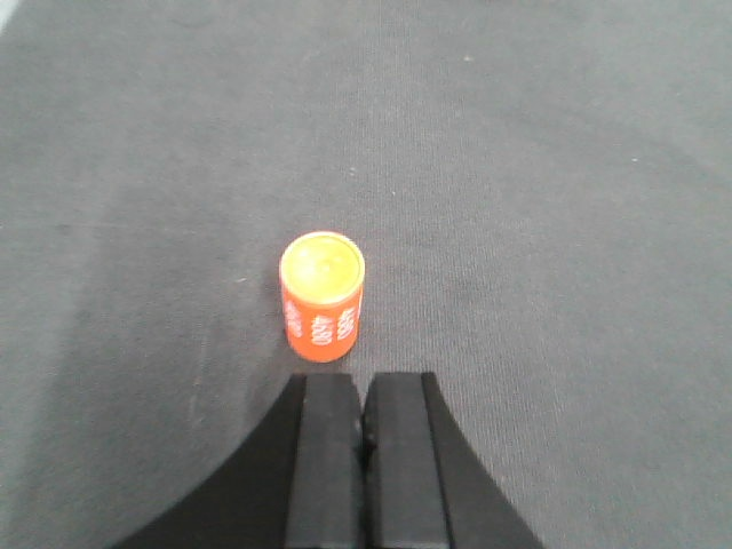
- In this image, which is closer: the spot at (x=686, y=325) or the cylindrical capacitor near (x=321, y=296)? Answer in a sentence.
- Pretty sure it's the cylindrical capacitor near (x=321, y=296).
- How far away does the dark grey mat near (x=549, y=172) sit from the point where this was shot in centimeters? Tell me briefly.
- Somewhere near 44.6 cm.
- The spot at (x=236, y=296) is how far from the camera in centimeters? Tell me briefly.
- Looks like 37.7 cm.
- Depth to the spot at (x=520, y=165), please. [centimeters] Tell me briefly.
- Close to 44.9 cm.
